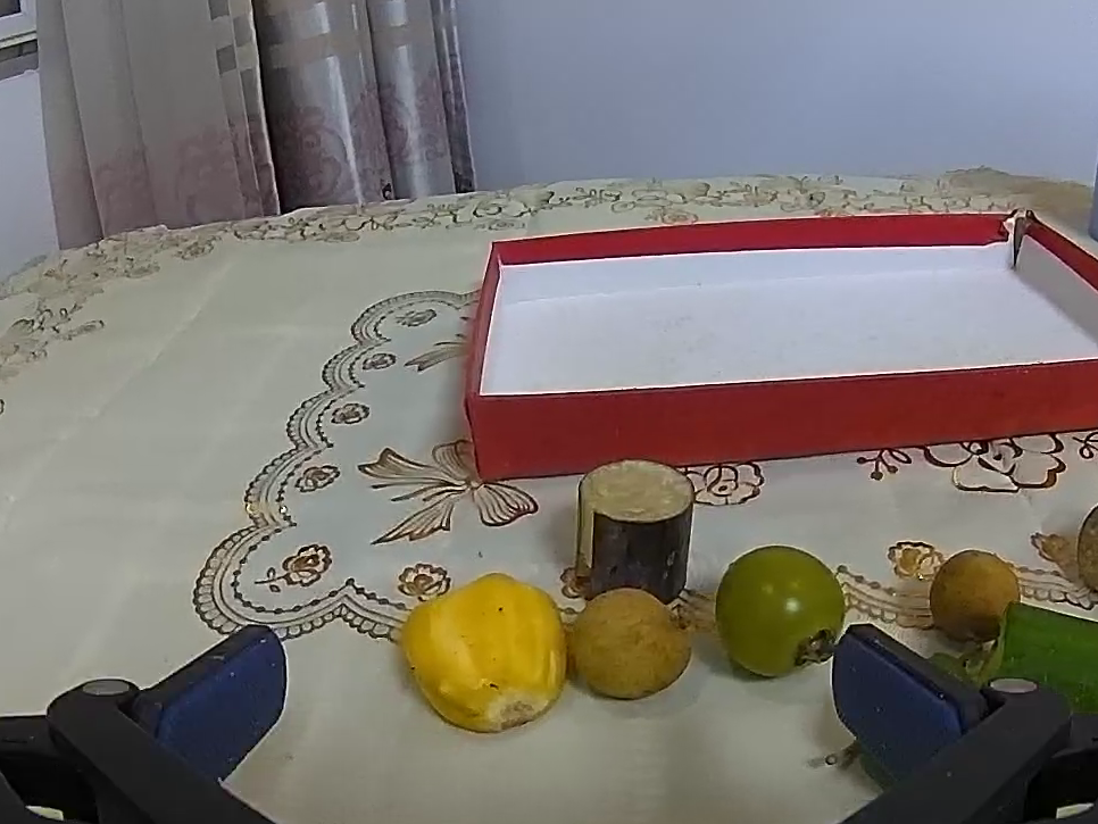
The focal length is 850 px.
Given a maximum jaw aperture of 0.024 metres, is the green round fruit at (780, 604) too wide to be grasped between the jaws? yes
Is the width of the tan round fruit at (627, 644) too great for fingers that open to 0.01 metres? yes
What camera-frame translation would place the tan round fruit at (627, 644) exactly where the green round fruit at (780, 604) is (left/right, up/down, forward/back)? Use m. Use signs: + is right and up and forward. [+0.040, +0.010, +0.000]
